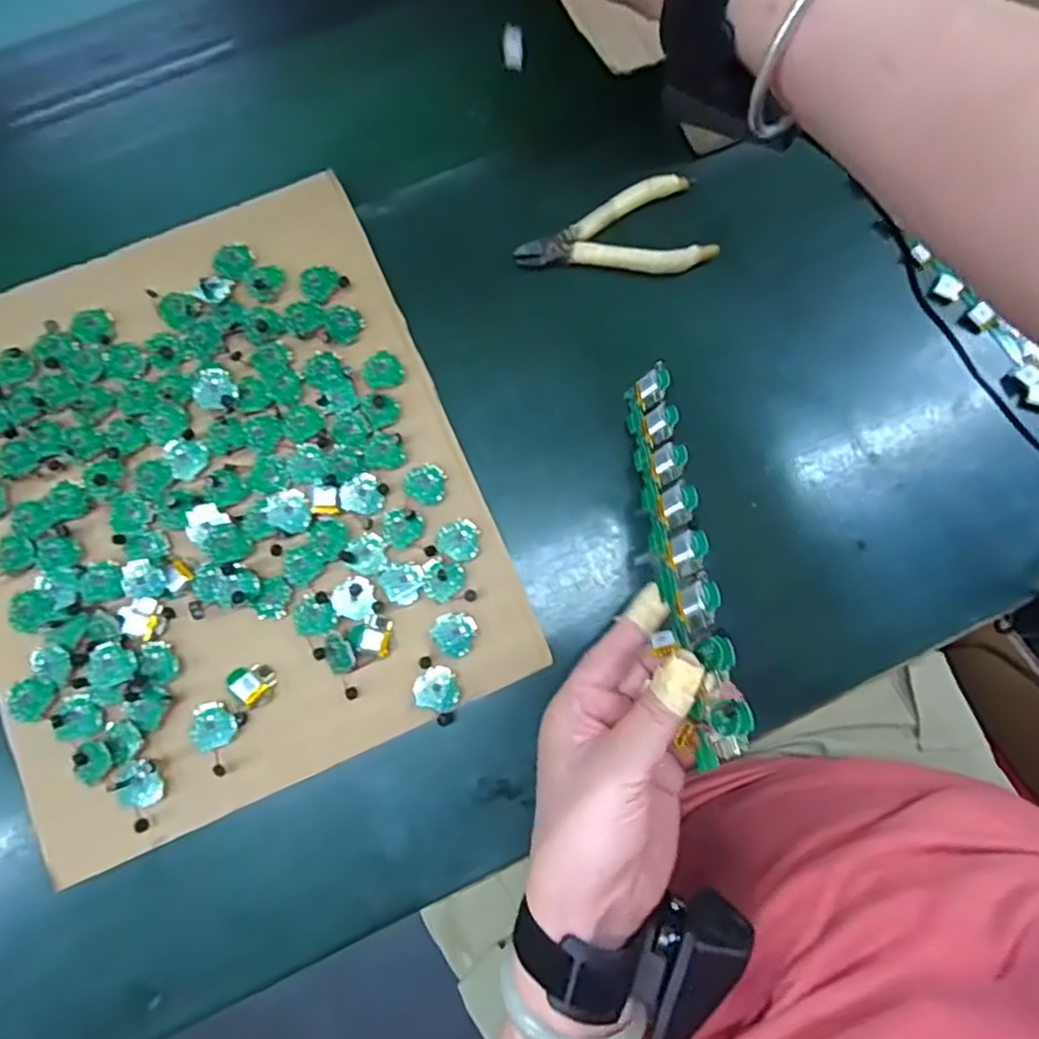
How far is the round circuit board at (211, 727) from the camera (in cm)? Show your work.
Edge pixels: (214, 701), (214, 751)
True size ≈ 2.8 cm
Size in pixels = 751 - 701 = 50 px
Focal length ≈ 640 px
Distance = focal length * true size / size in pixels = 640 * 2.8 / 50 = 35.8 cm
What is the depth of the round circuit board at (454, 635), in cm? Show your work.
Edge pixels: (429, 631), (478, 631)
True size ≈ 2.8 cm
Size in pixels = 478 - 429 = 49 px
Distance = focal length * true size / size in pixels = 640 * 2.8 / 49 = 36.6 cm
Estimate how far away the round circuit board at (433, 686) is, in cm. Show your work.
Edge pixels: (436, 665), (436, 714)
True size ≈ 2.8 cm
Size in pixels = 714 - 665 = 49 px
Distance = focal length * true size / size in pixels = 640 * 2.8 / 49 = 36.6 cm
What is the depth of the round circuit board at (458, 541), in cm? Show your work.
Edge pixels: (435, 541), (479, 541)
True size ≈ 2.6 cm
Size in pixels = 479 - 435 = 44 px
Distance = focal length * true size / size in pixels = 640 * 2.6 / 44 = 37.8 cm
